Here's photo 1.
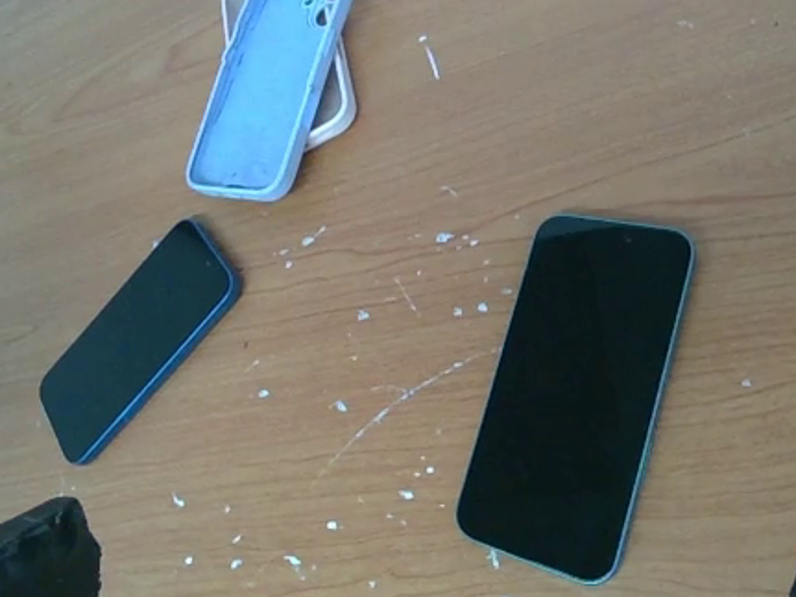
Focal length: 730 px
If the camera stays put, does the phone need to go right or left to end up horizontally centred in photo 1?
left
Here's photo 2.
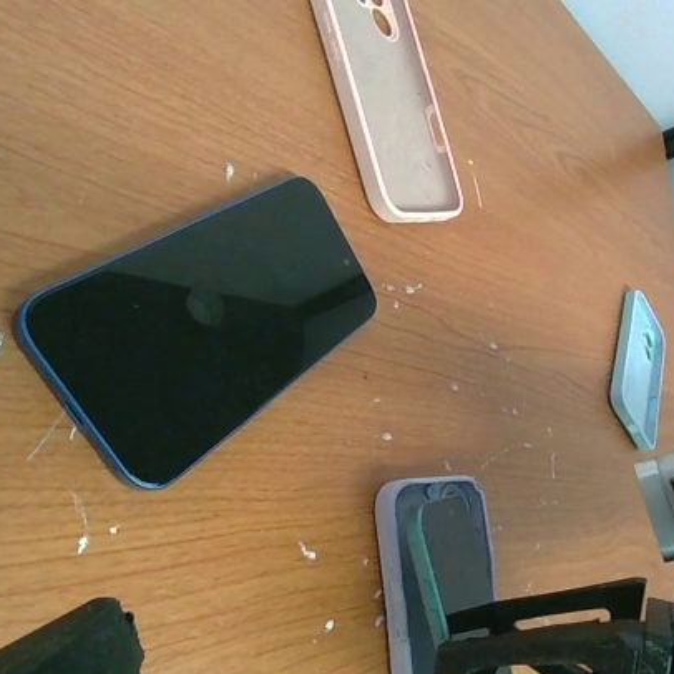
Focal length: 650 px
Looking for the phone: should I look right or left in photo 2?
left
